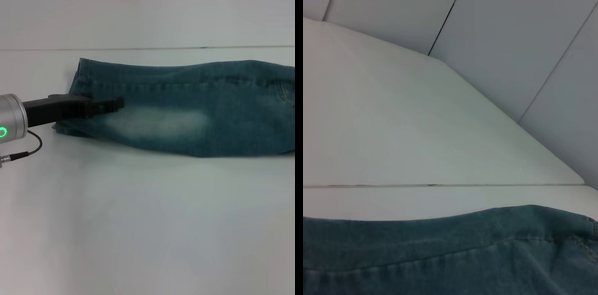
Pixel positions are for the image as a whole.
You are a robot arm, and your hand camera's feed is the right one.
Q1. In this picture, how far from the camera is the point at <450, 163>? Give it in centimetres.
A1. 56.1 centimetres

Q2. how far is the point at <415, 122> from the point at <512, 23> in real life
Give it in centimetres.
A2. 54.0 centimetres

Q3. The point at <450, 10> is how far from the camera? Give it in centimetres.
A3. 115.6 centimetres

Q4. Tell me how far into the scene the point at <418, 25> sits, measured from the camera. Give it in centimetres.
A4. 109.9 centimetres

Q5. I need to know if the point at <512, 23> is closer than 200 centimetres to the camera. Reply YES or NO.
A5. YES

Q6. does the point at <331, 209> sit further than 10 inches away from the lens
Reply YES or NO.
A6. YES

